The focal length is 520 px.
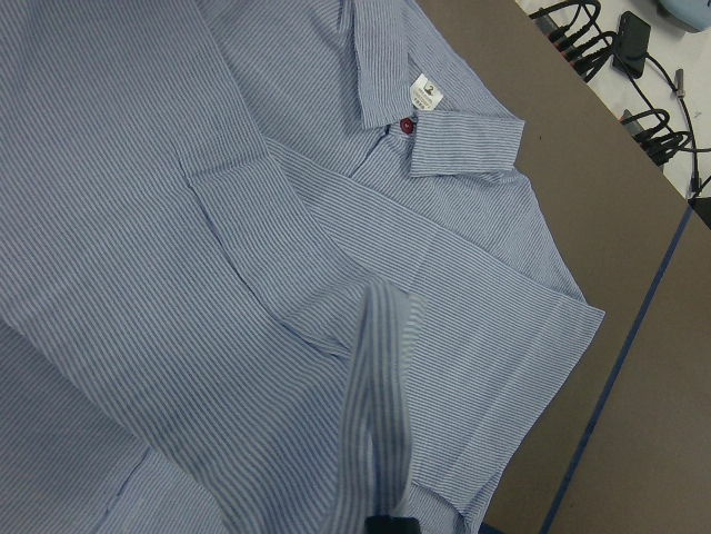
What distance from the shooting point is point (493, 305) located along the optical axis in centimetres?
44.6

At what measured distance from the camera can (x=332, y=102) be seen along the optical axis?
37.4cm

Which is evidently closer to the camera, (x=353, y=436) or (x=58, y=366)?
(x=353, y=436)

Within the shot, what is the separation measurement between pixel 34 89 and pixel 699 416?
0.70 m

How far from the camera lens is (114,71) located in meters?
0.31

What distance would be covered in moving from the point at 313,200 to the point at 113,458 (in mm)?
210

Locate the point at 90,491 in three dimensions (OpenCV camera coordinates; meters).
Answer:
(-0.160, 0.133, 0.309)

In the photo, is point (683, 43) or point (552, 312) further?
point (683, 43)

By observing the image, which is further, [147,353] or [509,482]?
[509,482]

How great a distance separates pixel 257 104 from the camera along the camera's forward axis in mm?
349

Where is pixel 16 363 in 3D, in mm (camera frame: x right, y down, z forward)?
(-192, 53, 291)

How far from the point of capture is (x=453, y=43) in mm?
421

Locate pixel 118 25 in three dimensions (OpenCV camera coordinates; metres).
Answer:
(-0.142, -0.147, 0.308)

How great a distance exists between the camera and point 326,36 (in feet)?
1.21

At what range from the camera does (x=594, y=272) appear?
1.661 feet

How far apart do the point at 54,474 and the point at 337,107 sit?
297 mm

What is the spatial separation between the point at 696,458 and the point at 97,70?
2.299ft

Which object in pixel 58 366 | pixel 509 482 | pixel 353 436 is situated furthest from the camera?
pixel 509 482

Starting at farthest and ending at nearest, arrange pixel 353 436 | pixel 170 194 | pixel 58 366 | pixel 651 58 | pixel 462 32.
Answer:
1. pixel 651 58
2. pixel 462 32
3. pixel 170 194
4. pixel 58 366
5. pixel 353 436

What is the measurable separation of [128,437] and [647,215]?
52.2cm

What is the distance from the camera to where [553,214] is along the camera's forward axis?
1.575 feet

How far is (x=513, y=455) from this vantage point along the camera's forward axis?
466mm

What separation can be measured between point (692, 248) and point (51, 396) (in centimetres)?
62.6
